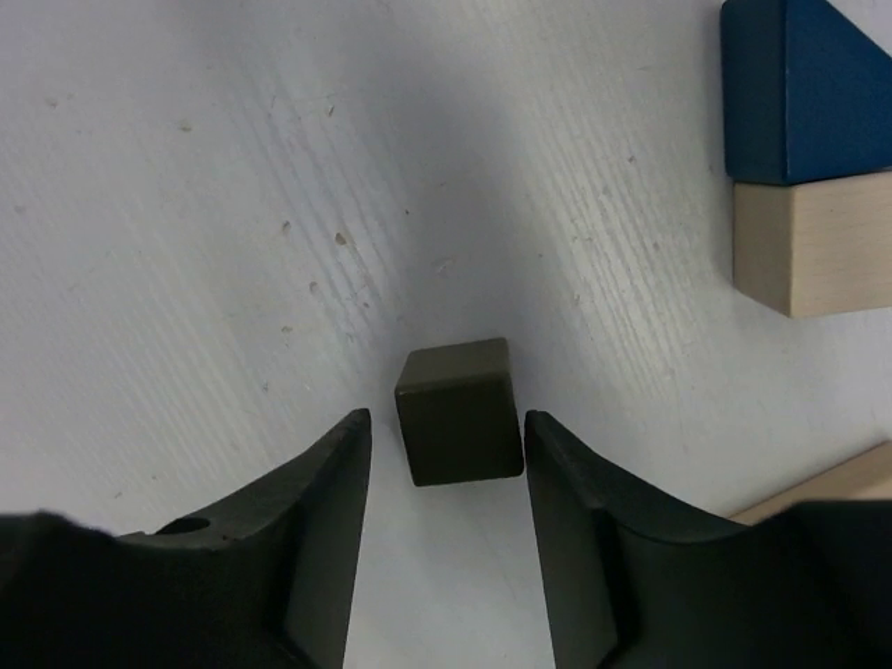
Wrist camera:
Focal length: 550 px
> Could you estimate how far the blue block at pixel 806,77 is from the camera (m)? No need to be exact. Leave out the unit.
0.11
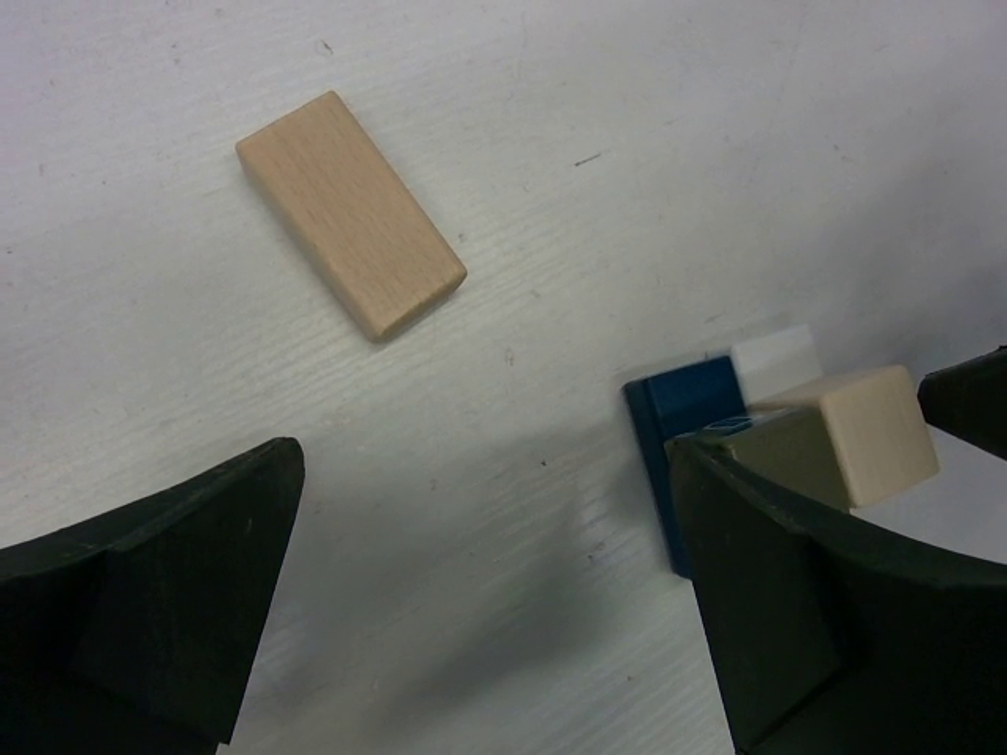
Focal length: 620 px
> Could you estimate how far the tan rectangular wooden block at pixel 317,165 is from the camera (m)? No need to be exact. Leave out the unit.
0.15
